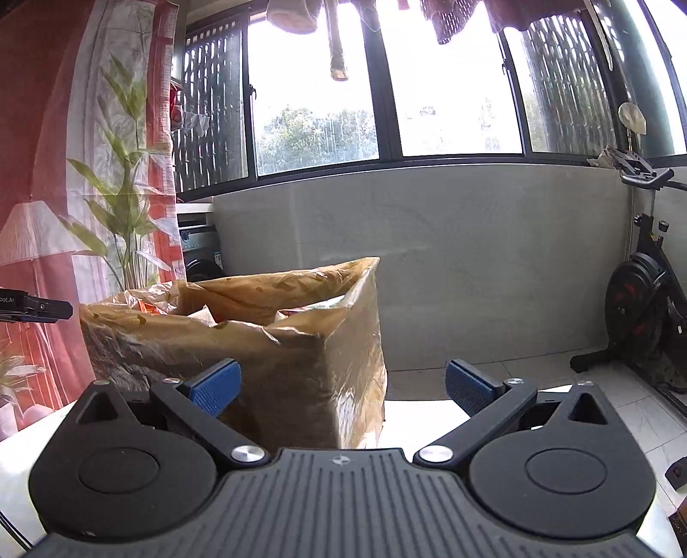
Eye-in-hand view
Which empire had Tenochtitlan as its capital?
Tenochtitlan was the capital of the Aztec Empire.
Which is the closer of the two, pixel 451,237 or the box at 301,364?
the box at 301,364
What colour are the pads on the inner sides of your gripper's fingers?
Blue
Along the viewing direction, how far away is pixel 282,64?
4.7 feet
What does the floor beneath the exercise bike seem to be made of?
It seems to be made of pale, glossy tiles.
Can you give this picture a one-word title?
Unpacking
